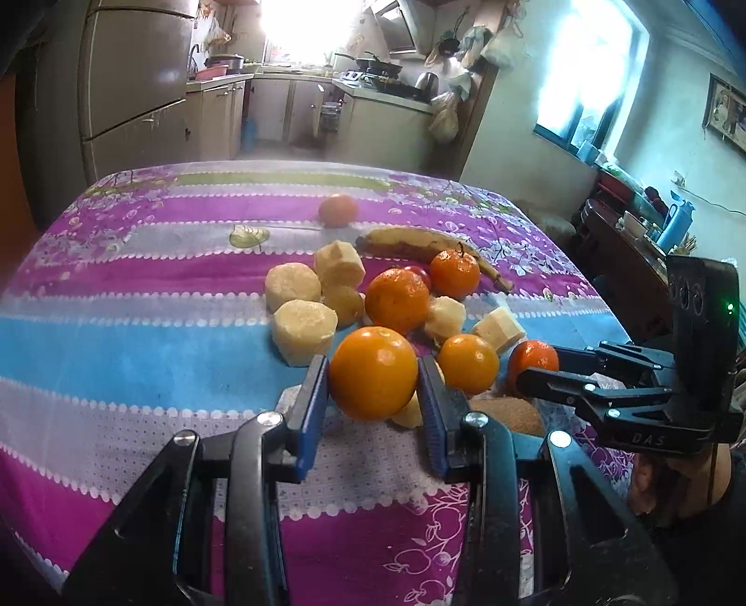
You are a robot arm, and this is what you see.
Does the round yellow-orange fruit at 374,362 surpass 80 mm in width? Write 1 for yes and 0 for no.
0
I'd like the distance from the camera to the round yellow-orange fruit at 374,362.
99 mm
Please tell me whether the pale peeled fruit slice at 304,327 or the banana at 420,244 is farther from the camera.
the banana
